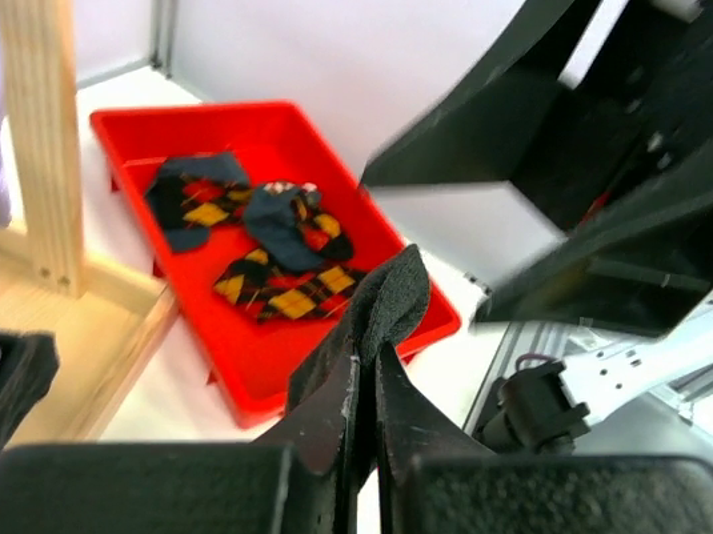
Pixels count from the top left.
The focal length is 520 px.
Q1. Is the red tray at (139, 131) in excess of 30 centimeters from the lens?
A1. yes

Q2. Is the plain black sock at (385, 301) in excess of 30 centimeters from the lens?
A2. no

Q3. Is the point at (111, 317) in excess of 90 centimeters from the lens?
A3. no

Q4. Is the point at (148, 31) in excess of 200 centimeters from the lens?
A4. no

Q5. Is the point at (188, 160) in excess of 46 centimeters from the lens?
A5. yes

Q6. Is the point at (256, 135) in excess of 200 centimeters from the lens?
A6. no

